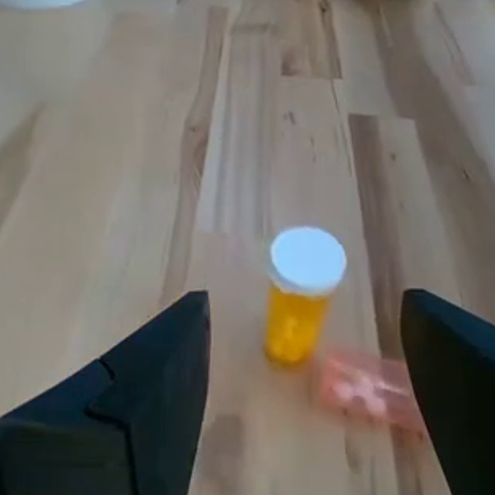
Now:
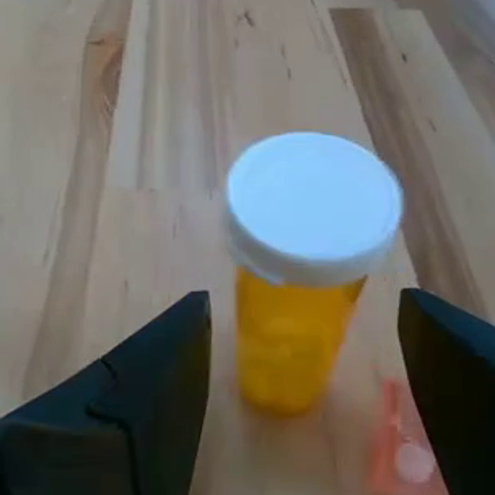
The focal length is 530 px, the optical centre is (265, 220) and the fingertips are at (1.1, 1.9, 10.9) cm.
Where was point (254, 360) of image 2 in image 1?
[274, 334]
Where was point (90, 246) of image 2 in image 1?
[186, 267]
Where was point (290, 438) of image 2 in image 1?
[289, 377]
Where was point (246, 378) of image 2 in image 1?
[269, 344]
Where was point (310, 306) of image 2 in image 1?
[301, 305]
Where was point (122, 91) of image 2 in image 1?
[206, 166]
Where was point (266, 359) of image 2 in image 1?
[280, 334]
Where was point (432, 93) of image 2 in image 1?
[407, 184]
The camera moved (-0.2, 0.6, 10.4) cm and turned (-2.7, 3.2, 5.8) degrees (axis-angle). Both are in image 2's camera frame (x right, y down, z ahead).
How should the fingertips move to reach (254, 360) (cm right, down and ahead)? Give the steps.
In image 1: (274, 334)
Lens distortion: small
Without the rotation = (274, 334) rotated by (2.7, -3.2, -5.8) degrees = (255, 308)
Disparity in y = 308 - 360 = -52 px
Pixels from centre = 308 - 220 = 88 px
Depth = (focal length * move down - pixels from centre * move ahead) / disparity = (530 * 0.6 - 88 * 10.4) / (-52) = (318 - 915.2) / (-52) = -597.2 / (-52) = 11.5 cm
Right of the camera = (x - centre x) * depth / focal length = (254 - 265) * 11.5 / 530 = -0.2 cm
Down from the camera = (y - centre y) * depth / focal length = (360 - 220) * 11.5 / 530 = 3.0 cm
Offset = (right, down, depth) - fingertips = (-0.2, 3.0, 11.5) - (1.1, 1.9, 10.9) = (-1.3, 1.1, 0.6) cm
If I closed now, would that point be between the fingertips? maybe
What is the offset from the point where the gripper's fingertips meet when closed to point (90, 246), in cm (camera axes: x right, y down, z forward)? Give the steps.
In image 1: (186, 267)
Lens distortion: small
Without the rotation = (186, 267) rotated by (2.7, -3.2, -5.8) degrees = (160, 252)
Disparity in x = 160 - 90 = 70 px
Pixels from centre = 160 - 265 = -105 px
Depth = (focal length * move right - pixels from centre * move ahead) / disparity = (530 * (-0.2) - (-105) * 10.4) / 70 = (-106 - (-1092)) / 70 = 986 / 70 = 14.1 cm
Right of the camera = (x - centre x) * depth / focal length = (90 - 265) * 14.1 / 530 = -4.7 cm
Down from the camera = (y - centre y) * depth / focal length = (246 - 220) * 14.1 / 530 = 0.7 cm
Offset = (right, down, depth) - fingertips = (-4.7, 0.7, 14.1) - (1.1, 1.9, 10.9) = (-5.8, -1.2, 3.2) cm
If I closed now, would that point be between the fingertips? no
